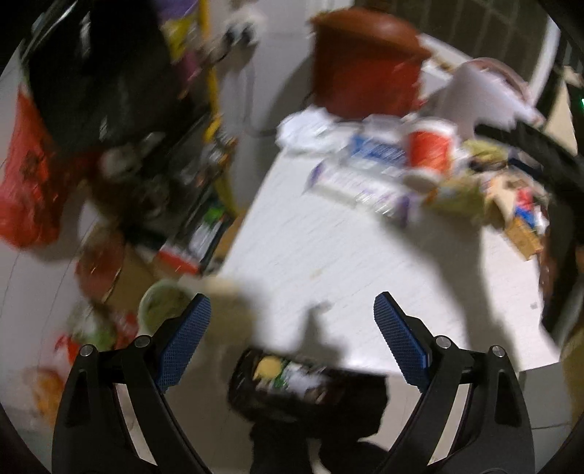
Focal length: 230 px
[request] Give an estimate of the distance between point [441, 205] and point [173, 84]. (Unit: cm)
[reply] Straight-line distance, point [441, 205] to point [173, 84]: 42.3 cm.
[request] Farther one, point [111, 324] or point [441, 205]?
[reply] Depth comparison of point [111, 324] and point [441, 205]: the farther is point [111, 324].
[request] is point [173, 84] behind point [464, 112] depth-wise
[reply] No.
